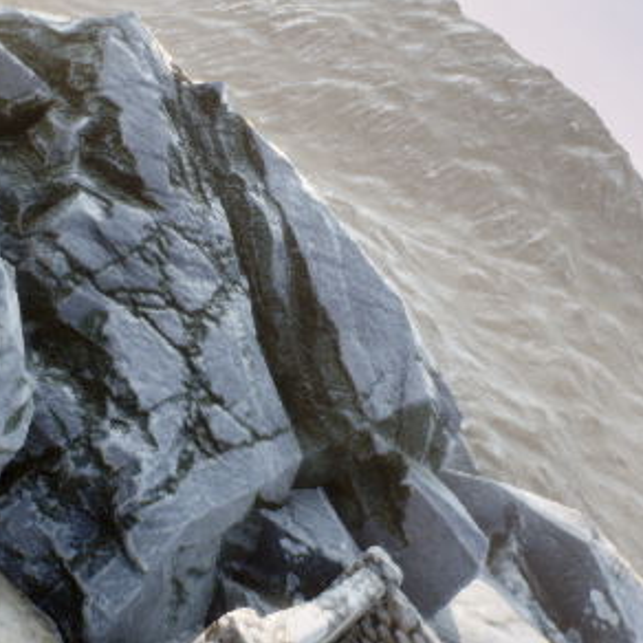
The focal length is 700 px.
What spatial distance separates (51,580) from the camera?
34.1ft

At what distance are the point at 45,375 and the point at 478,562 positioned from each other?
32.2 ft

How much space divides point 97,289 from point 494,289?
6136cm

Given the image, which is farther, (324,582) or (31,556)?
(324,582)

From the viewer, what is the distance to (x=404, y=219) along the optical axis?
75076mm

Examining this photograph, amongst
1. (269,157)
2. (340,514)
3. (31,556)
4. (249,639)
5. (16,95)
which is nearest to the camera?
(249,639)

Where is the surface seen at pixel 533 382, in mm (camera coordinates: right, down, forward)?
(15751, 4033, 58824)

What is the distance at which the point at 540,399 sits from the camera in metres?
56.4

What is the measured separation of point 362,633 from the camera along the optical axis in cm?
1339

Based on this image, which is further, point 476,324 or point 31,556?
point 476,324

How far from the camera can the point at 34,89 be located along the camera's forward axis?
1359 cm

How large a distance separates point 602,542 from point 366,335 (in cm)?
1087

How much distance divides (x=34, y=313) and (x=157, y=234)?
291 cm

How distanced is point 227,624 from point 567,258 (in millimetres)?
81550

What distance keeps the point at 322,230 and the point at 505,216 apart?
69.7m

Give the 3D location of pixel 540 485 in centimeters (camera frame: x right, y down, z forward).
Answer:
(1146, 842, 4277)

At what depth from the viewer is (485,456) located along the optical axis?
129 ft

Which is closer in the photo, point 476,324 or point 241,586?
point 241,586

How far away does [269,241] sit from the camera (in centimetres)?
1560

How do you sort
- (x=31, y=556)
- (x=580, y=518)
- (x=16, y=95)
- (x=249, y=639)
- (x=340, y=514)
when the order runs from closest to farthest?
1. (x=249, y=639)
2. (x=31, y=556)
3. (x=16, y=95)
4. (x=340, y=514)
5. (x=580, y=518)

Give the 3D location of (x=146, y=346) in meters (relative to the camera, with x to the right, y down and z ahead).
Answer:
(-2.96, 0.38, 11.69)

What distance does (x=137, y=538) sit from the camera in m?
10.6

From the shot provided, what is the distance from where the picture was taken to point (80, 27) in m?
15.7
